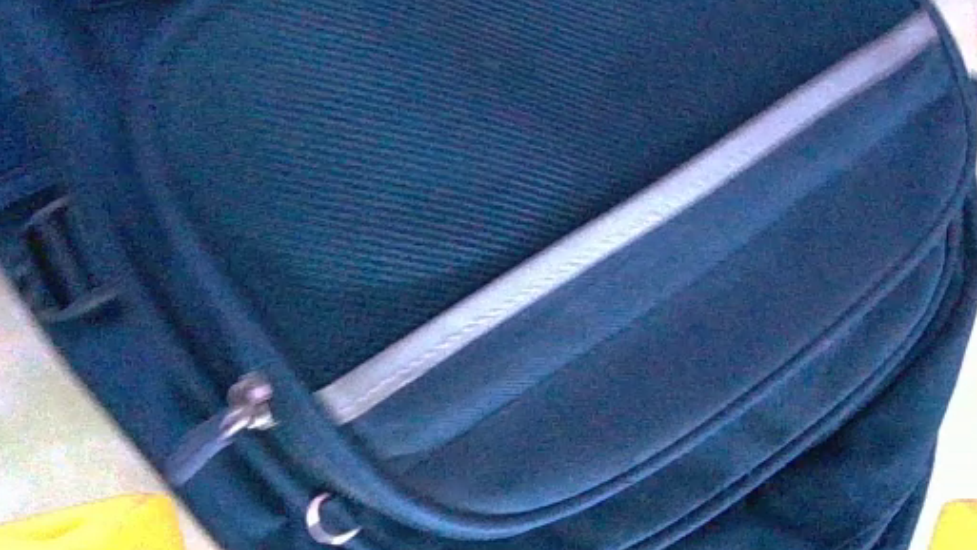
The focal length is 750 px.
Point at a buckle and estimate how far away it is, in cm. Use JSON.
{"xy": [59, 288], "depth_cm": 20.7}
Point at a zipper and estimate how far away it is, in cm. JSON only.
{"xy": [250, 396], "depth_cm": 16.8}
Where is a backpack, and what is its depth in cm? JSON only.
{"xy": [492, 206], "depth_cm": 18.9}
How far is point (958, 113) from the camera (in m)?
0.25
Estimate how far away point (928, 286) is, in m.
0.25
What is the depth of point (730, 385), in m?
0.20
